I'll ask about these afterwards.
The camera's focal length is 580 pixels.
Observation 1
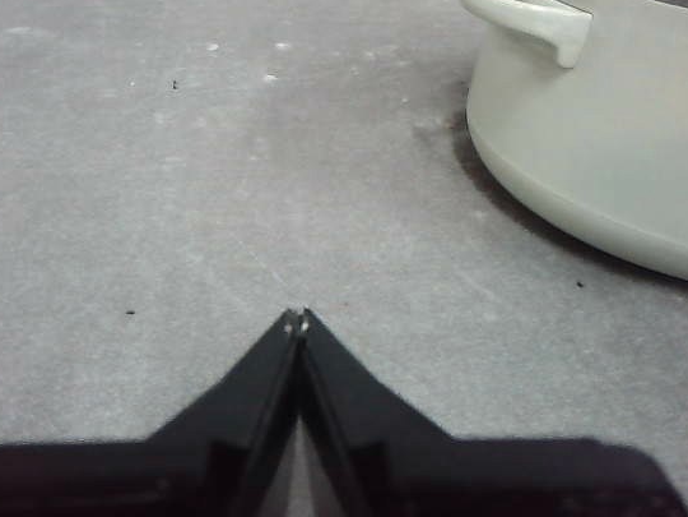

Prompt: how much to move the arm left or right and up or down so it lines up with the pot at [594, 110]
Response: right 134 mm; up 22 mm

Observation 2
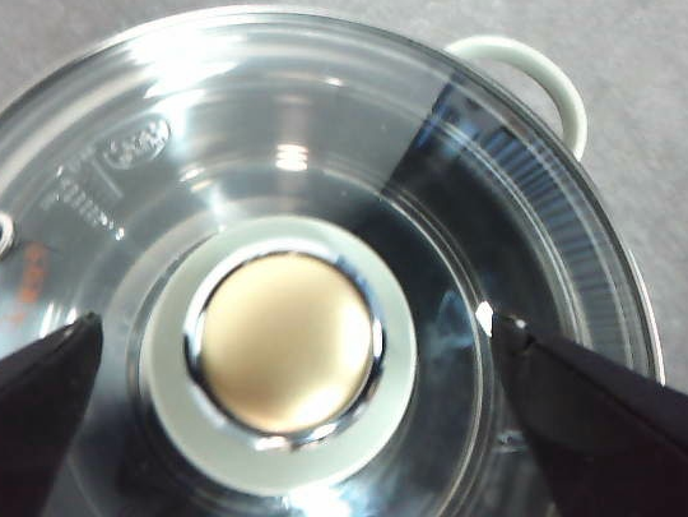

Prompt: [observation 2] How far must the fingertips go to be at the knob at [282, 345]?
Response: around 5 mm

